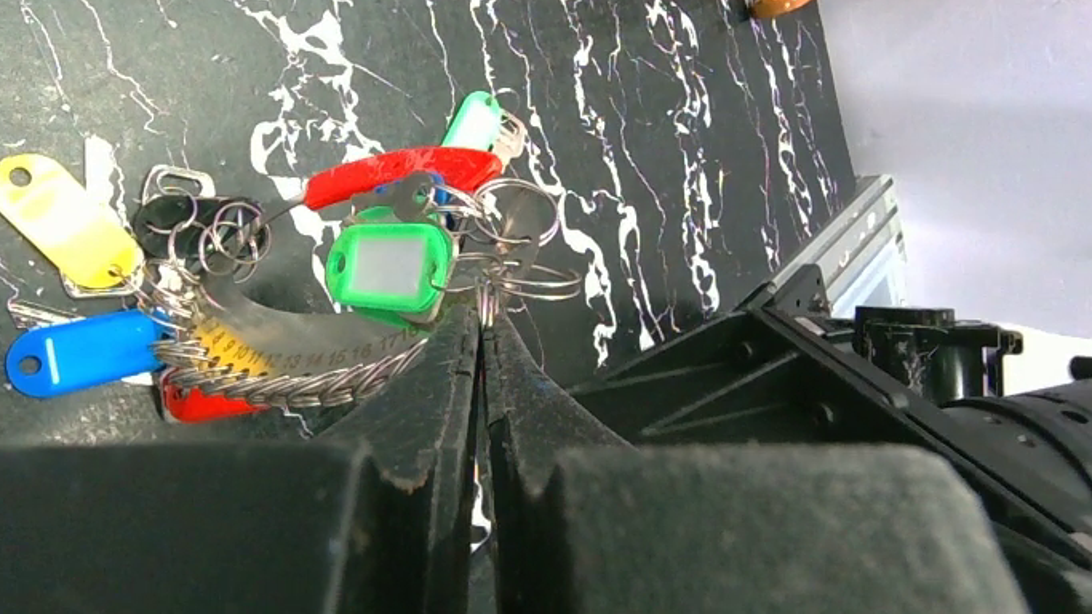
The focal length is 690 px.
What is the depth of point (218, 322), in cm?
20.5
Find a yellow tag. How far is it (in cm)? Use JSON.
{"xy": [66, 223], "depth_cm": 21.5}
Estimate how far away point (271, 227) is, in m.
0.265
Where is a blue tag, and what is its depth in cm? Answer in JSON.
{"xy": [71, 355], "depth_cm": 21.0}
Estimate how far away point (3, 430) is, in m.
0.206
